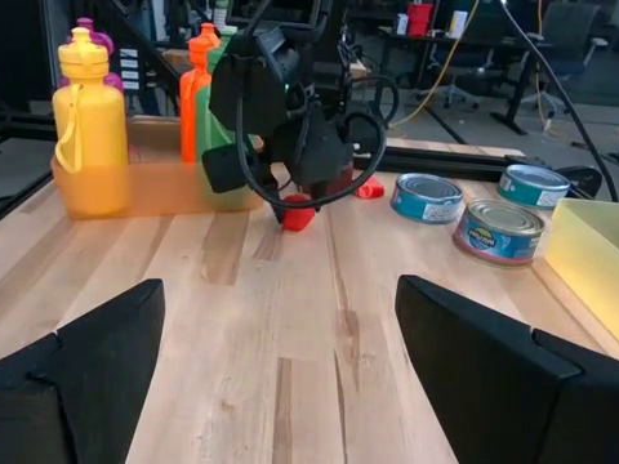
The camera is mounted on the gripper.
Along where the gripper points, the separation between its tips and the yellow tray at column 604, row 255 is 0.24 meters.
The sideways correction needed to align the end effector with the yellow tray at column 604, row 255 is 0.31 meters right.
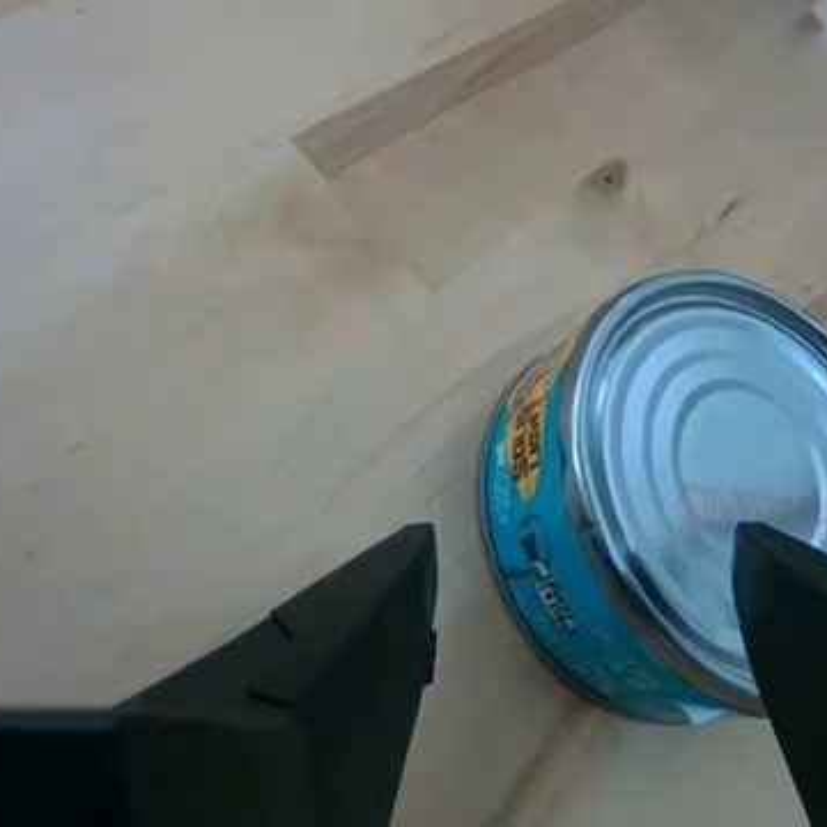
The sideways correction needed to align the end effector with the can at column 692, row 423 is 0.02 meters right.
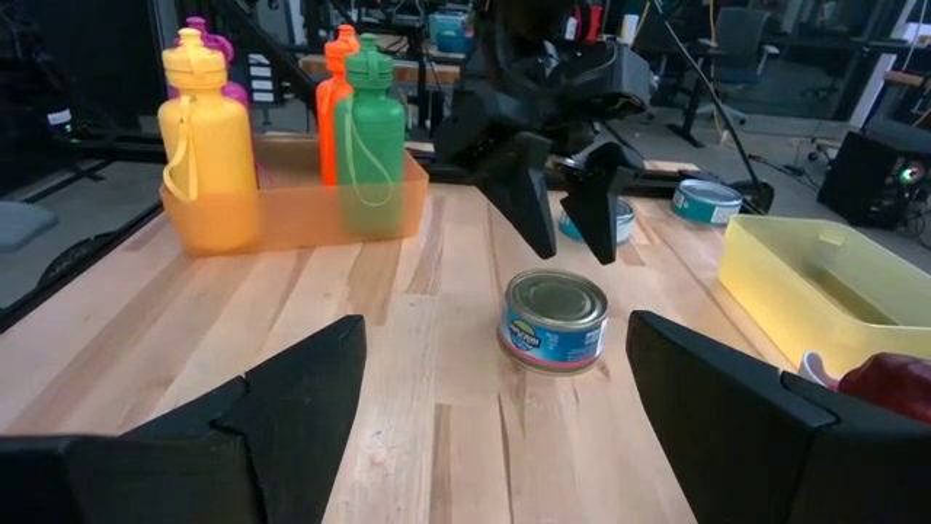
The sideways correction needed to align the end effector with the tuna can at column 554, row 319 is 0.06 meters right.
